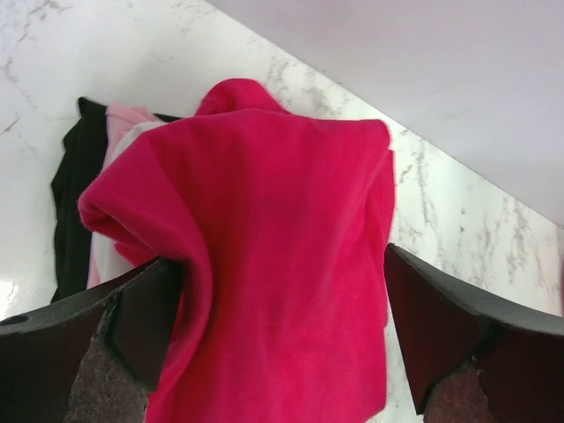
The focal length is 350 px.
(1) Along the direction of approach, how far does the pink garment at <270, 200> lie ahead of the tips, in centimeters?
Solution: 3.7 cm.
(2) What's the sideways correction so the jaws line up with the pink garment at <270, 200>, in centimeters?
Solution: 0.6 cm left.
